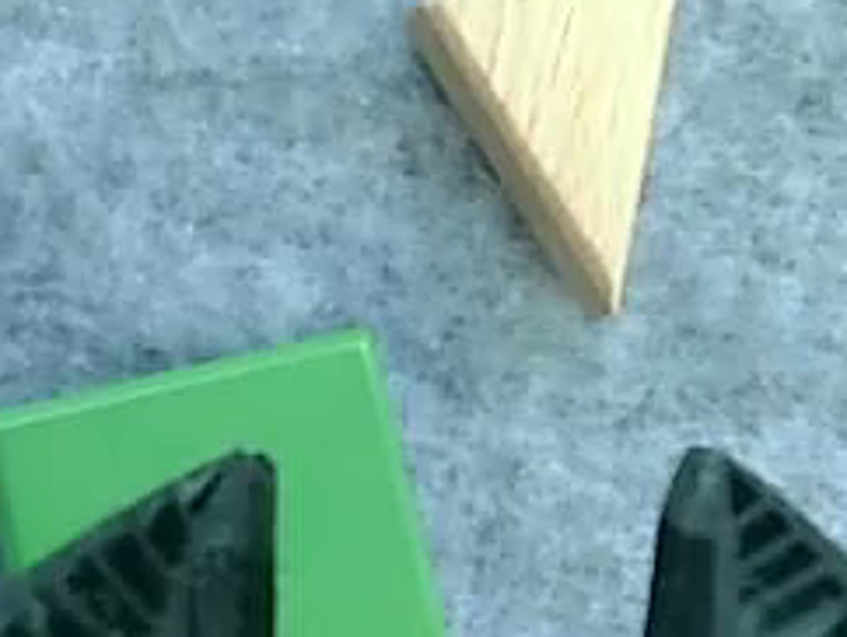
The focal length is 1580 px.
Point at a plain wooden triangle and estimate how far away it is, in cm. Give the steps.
Pixel: (547, 47)
Edge pixels: (416, 43), (661, 88)
Span in the image = sqrt((661 - 416)**2 + (88 - 43)**2) = 249 px
Actual span ~ 2.4 cm
Depth = focal length * actual span / span in the image = 1580 * 2.4 / 249 = 15.2 cm
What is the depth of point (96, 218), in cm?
14.7
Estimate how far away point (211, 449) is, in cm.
13.7
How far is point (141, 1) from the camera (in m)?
0.152
